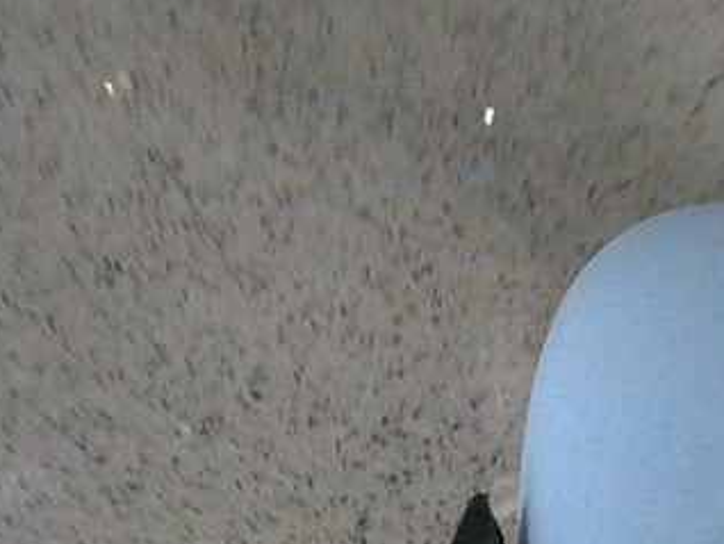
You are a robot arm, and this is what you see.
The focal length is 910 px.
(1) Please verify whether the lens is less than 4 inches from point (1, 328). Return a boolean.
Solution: False
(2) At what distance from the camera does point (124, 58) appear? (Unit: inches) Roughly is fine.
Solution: 9 inches.
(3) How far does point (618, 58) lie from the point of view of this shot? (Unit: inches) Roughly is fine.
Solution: 9 inches.
